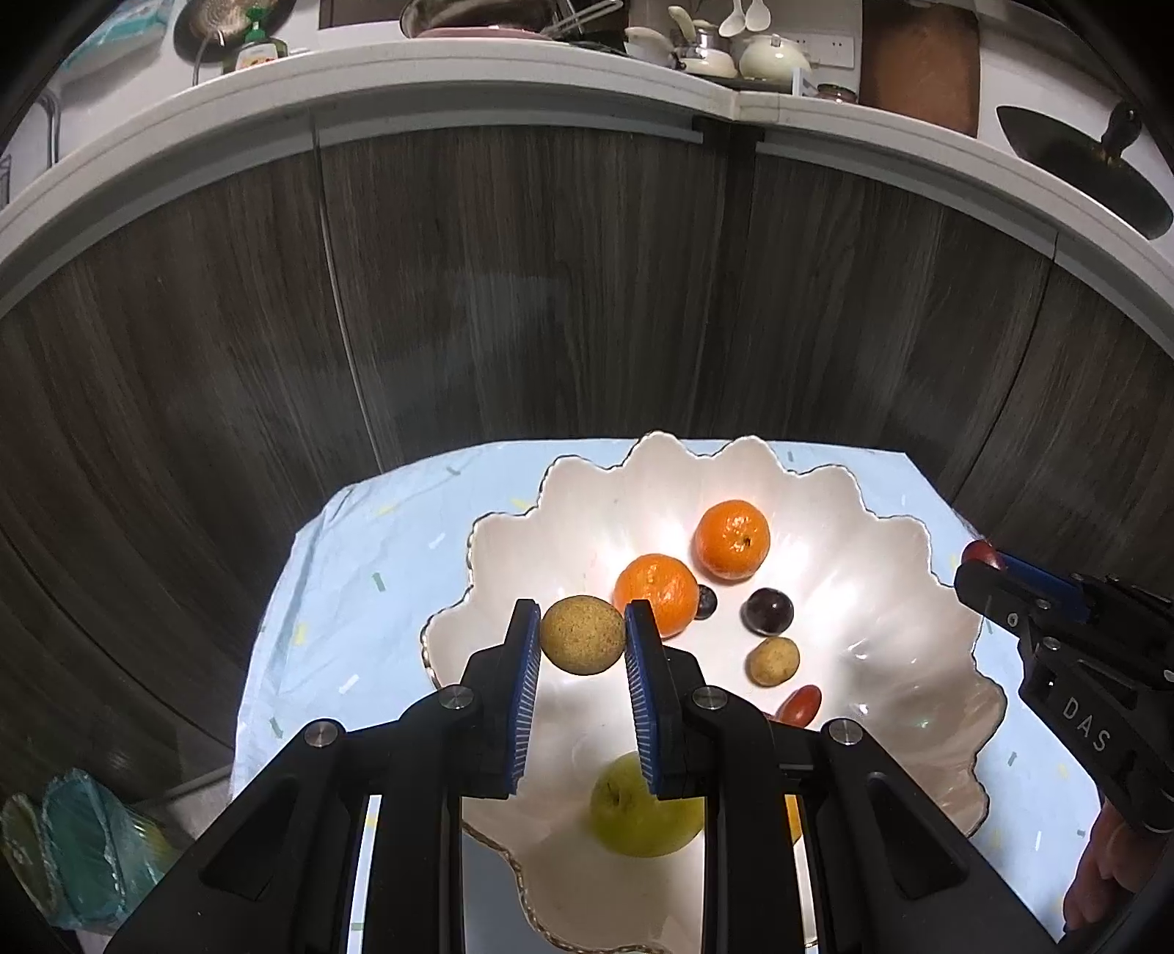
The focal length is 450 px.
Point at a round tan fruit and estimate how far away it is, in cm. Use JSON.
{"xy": [582, 633], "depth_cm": 10.6}
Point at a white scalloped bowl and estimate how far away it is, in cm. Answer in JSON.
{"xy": [881, 529], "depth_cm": 23.6}
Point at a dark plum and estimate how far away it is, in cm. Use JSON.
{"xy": [767, 611], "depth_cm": 22.8}
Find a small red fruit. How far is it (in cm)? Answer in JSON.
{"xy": [798, 705], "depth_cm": 19.4}
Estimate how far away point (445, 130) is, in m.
0.244
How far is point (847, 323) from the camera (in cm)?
39.9
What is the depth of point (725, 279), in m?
0.506
